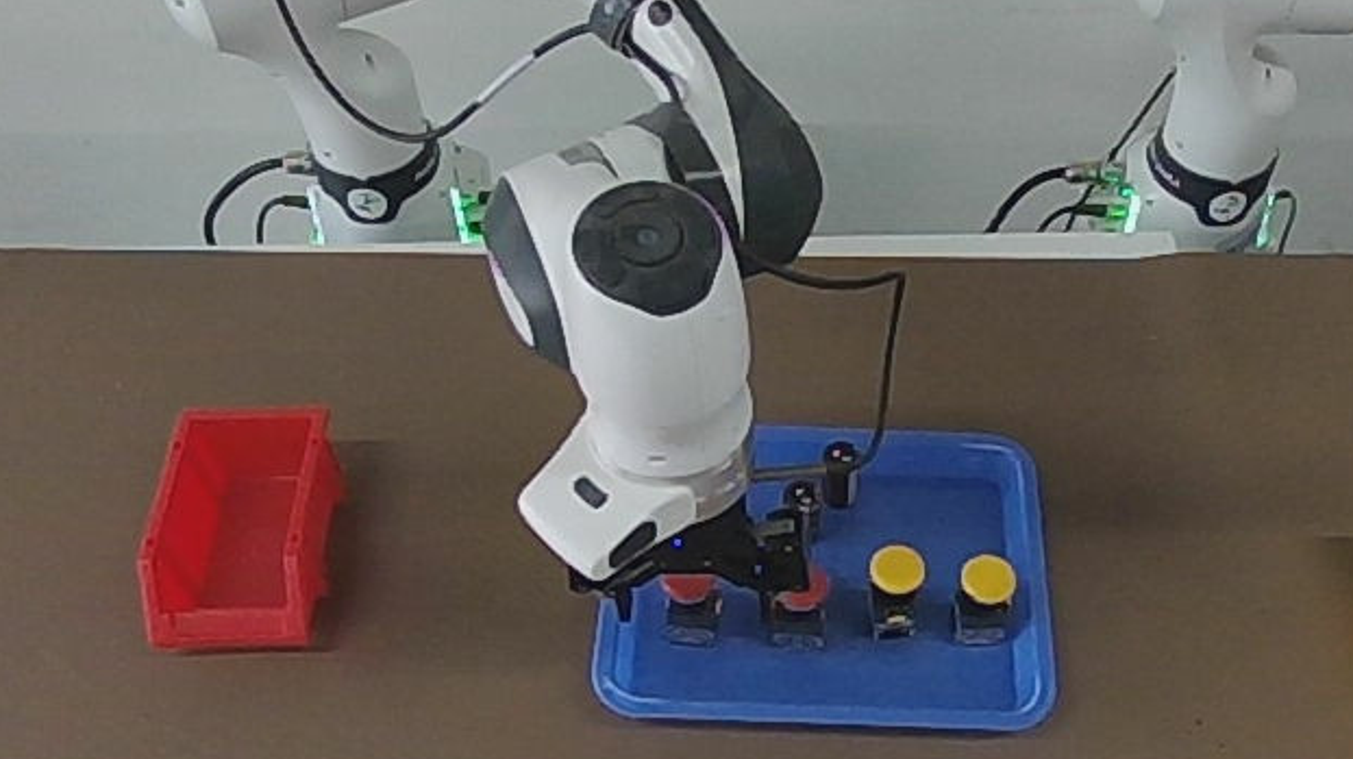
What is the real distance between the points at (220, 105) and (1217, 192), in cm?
133.8
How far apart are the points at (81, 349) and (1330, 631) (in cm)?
106.0
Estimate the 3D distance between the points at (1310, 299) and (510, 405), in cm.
72.3
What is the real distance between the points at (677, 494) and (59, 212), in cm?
166.1
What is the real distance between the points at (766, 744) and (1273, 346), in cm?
58.9
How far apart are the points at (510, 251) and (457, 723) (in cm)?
41.4
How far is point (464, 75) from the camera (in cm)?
181.1
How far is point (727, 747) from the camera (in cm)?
95.2
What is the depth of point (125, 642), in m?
0.99
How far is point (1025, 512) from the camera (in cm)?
106.0
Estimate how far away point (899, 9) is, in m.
1.76
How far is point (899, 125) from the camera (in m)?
1.91
